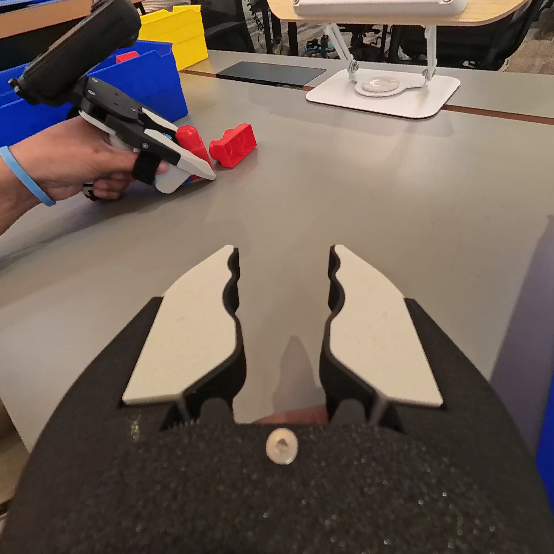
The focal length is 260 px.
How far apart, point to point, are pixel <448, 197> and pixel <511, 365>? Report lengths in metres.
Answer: 0.174 metres
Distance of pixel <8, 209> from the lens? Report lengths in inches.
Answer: 10.7 inches
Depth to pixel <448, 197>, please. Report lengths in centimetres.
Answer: 26.4 centimetres
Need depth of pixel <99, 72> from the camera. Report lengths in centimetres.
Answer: 35.4 centimetres
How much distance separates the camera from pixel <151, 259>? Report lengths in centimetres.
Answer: 27.1 centimetres
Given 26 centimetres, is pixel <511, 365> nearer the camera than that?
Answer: Yes
